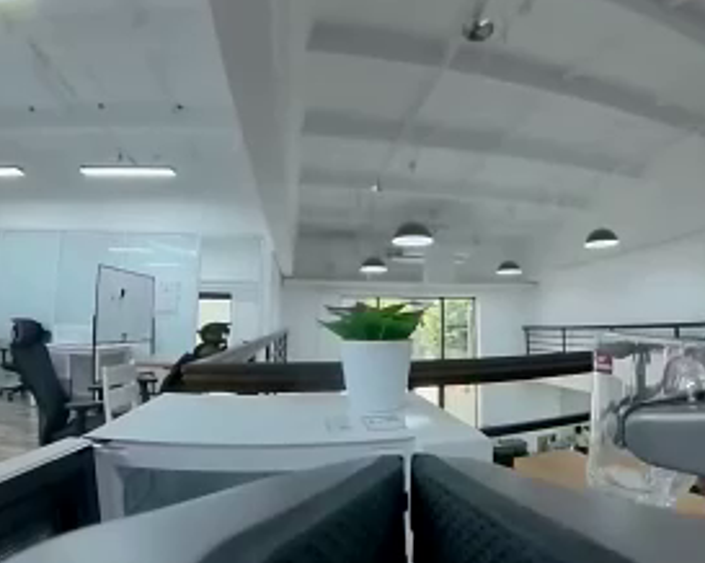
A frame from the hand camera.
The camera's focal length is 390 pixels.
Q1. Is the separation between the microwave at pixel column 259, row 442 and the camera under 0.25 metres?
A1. No.

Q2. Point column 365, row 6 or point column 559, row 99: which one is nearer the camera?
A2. Point column 365, row 6.

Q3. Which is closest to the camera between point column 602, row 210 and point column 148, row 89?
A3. Point column 148, row 89.

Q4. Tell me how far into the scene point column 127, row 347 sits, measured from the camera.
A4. Approx. 4.90 metres.

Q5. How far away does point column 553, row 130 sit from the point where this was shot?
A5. Approx. 4.71 metres.

